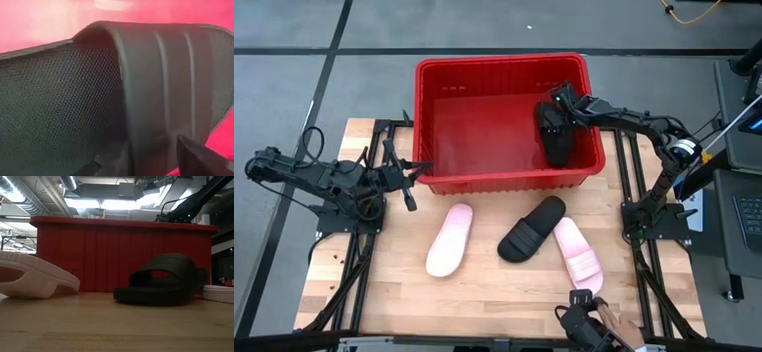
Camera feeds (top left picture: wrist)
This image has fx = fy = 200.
How far are the gripper fingertips from the ribbed strap at [152, 155] in meters? Just the number.
0.006

